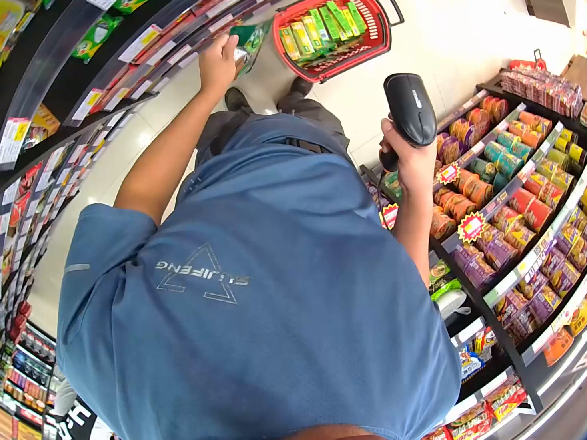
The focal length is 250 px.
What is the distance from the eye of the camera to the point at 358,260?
223mm

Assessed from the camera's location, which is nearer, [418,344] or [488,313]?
[418,344]

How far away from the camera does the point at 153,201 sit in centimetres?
30.6

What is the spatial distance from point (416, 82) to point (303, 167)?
0.644 ft

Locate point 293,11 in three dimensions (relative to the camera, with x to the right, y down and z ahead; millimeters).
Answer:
(14, -763, 661)

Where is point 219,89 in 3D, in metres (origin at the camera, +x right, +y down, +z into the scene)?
(-0.126, -0.226, 0.370)

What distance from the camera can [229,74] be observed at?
369 millimetres

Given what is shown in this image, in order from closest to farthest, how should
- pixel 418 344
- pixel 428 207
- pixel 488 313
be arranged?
pixel 418 344 → pixel 428 207 → pixel 488 313

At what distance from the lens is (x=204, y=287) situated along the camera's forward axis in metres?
0.16

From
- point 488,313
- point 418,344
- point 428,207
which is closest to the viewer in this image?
point 418,344

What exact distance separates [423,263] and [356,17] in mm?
951

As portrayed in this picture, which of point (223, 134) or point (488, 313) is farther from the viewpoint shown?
point (488, 313)

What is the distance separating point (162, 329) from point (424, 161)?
346mm

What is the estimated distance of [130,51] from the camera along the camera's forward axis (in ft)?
1.07

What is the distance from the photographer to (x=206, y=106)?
364mm

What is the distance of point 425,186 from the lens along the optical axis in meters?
0.32

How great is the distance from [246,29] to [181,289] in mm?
435

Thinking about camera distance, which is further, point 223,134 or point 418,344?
point 223,134

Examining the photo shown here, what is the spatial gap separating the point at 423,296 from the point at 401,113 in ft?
0.73

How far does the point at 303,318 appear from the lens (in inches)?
6.57

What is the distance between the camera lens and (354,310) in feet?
0.60

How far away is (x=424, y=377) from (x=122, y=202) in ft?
1.38

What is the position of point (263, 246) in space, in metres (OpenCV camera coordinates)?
(-0.025, 0.022, 0.205)
